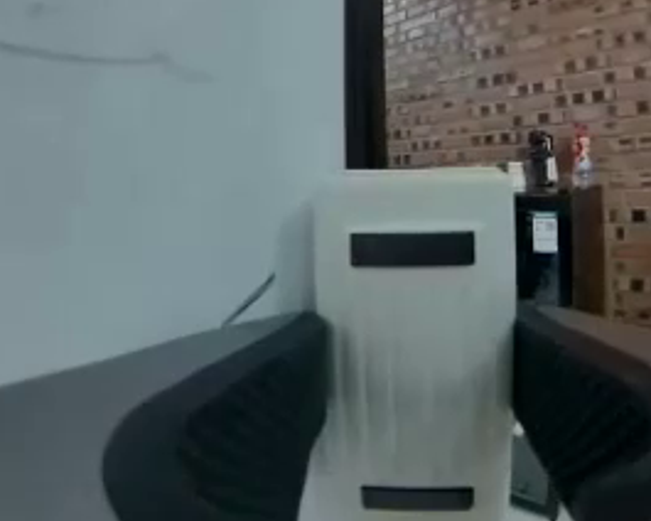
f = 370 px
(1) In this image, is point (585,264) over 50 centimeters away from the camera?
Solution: yes
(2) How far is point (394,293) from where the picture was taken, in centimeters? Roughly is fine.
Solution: Around 9 centimeters.
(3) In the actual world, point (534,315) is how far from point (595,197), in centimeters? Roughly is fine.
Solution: About 131 centimeters.
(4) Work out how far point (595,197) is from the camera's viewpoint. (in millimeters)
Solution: Roughly 1059 millimeters from the viewpoint.
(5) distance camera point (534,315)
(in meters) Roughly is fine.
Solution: About 0.09 meters.
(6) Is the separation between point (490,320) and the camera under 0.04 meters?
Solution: no
